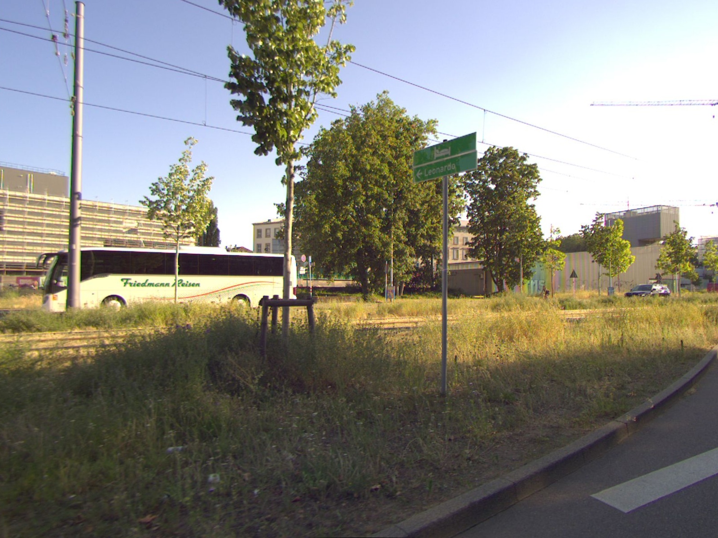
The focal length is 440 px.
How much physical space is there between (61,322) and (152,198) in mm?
5451

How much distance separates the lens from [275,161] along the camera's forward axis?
551cm

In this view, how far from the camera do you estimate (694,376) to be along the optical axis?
6739 millimetres

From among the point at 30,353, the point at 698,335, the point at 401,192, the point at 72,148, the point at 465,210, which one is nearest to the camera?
the point at 30,353

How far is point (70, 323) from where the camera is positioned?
12119mm

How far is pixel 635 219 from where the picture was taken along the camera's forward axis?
70.1 m

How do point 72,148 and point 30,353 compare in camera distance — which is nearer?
point 30,353

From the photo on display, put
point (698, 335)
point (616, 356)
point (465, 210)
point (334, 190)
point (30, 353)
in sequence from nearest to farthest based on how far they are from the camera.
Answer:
point (30, 353), point (616, 356), point (698, 335), point (334, 190), point (465, 210)

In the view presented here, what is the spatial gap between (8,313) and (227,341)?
870 inches

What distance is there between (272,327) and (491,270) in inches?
2014

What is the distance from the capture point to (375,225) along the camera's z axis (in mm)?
34481

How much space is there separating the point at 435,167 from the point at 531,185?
44.8 metres

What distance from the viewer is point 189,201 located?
51.4 feet

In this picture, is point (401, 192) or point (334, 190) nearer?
point (334, 190)

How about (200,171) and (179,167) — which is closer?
(179,167)

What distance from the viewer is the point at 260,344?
5.46 metres

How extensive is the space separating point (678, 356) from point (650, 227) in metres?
72.3

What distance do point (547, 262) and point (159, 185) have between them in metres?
42.8

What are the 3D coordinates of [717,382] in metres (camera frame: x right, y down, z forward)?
(5.26, 1.61, 6.39)

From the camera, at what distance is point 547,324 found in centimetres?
953

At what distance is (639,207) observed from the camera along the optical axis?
69.4 m

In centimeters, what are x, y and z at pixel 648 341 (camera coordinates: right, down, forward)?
(600, 144, 904)

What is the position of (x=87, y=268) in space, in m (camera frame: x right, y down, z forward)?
(-12.72, -0.03, 20.95)
